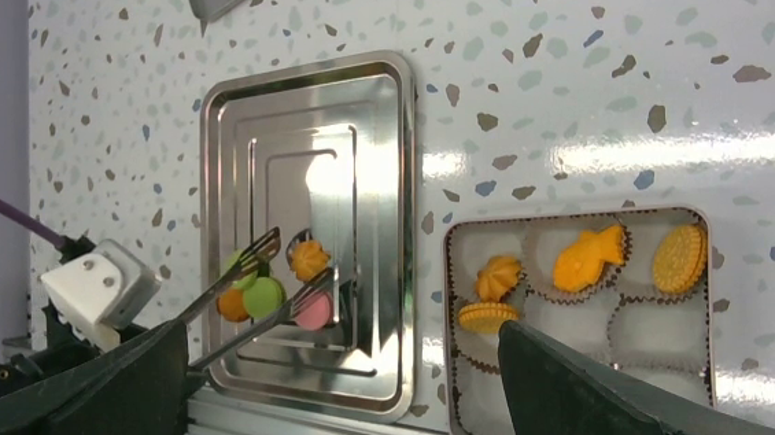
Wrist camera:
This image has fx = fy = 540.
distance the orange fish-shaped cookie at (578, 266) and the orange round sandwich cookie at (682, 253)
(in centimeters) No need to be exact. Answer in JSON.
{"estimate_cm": 7}
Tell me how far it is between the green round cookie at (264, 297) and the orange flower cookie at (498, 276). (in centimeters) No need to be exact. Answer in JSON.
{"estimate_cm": 25}
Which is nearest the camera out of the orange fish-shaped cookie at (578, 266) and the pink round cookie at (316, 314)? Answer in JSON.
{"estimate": "orange fish-shaped cookie"}
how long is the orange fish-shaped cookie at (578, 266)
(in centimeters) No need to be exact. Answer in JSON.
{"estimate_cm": 6}
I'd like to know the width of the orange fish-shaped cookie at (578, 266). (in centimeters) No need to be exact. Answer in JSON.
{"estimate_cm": 3}
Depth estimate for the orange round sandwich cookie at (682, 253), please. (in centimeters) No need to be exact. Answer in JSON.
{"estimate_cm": 36}
